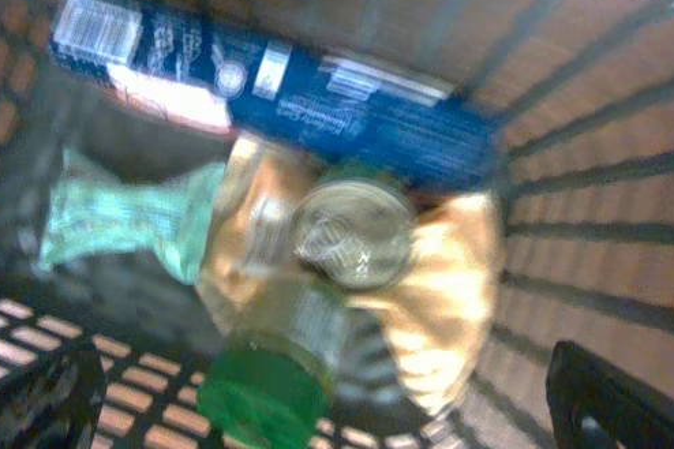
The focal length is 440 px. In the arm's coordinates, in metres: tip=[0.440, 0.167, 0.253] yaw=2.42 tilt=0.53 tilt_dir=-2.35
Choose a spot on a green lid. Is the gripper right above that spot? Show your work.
Green lid: at (261, 401)
Where the gripper would land: (320, 287)
Error right in the image ≈ -0.029 m
Error up in the image ≈ -0.051 m
Image right, in the arm's axes = (cos(yaw), sin(yaw)) = (cos(2.42), sin(2.42)) = (-0.751, 0.661)
Image up, in the arm's axes = (-sin(yaw), cos(yaw)) = (-0.661, -0.751)
Move = error right × image right + error up × image up = -0.029 × (-0.751, 0.661) + (-0.051) × (-0.661, -0.751) = (0.055, 0.019) m
Goal = tip + move = (0.440, 0.167) + (0.055, 0.019) = (0.495, 0.186) m
Distance to move = √(0.055² + 0.019²) = 0.058 m
Lined up (within 0.02 m)? 0.058 ≥ 0.02, so no
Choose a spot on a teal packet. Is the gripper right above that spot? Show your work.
Teal packet: at (109, 216)
Where the gripper would land: (320, 287)
Error right in the image ≈ -0.134 m
Error up in the image ≈ 0.042 m
Image right, in the arm's axes = (cos(yaw), sin(yaw)) = (cos(2.42), sin(2.42)) = (-0.751, 0.661)
Image up, in the arm's axes = (-sin(yaw), cos(yaw)) = (-0.661, -0.751)
Move = error right × image right + error up × image up = -0.134 × (-0.751, 0.661) + 0.042 × (-0.661, -0.751) = (0.073, -0.120) m
Goal = tip + move = (0.440, 0.167) + (0.073, -0.120) = (0.513, 0.047) m
Distance to move = √(0.073² + (-0.120)²) = 0.140 m
Lined up (within 0.02 m)? 0.140 ≥ 0.02, so no
